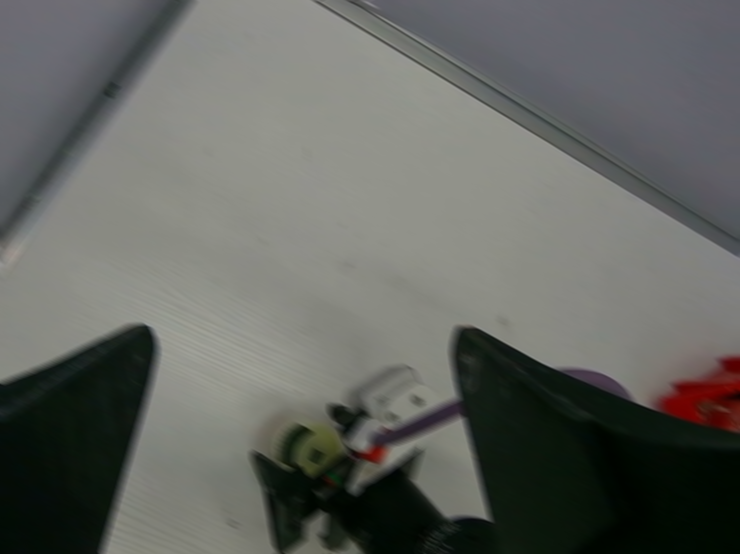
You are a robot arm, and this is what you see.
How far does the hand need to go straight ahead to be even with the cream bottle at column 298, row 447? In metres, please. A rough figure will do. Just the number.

0.06

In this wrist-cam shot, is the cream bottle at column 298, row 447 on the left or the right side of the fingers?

left

